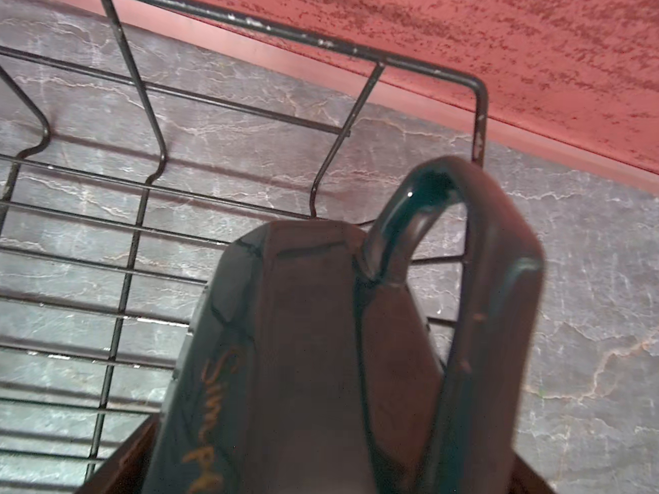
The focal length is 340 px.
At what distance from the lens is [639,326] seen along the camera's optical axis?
320 millimetres

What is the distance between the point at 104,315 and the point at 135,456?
0.539 feet

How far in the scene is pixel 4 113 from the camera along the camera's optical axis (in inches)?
8.16

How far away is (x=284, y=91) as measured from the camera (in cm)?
25.7

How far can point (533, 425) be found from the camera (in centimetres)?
28.6

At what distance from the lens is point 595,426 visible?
0.300m

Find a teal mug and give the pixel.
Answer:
(299,365)

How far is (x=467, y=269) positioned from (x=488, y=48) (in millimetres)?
238

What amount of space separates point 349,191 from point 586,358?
24.1 centimetres

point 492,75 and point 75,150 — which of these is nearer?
point 75,150

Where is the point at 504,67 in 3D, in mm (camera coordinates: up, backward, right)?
(123, -256, 126)

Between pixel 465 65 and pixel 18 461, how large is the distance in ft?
1.276

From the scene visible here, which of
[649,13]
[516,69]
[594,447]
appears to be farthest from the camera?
[594,447]

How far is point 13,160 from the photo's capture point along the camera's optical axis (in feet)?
0.617

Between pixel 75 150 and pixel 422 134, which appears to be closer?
pixel 75 150

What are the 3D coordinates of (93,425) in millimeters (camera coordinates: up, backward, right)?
(-106, -206, -150)

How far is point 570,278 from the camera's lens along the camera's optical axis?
1.004ft

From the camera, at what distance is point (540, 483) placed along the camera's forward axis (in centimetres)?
7.3
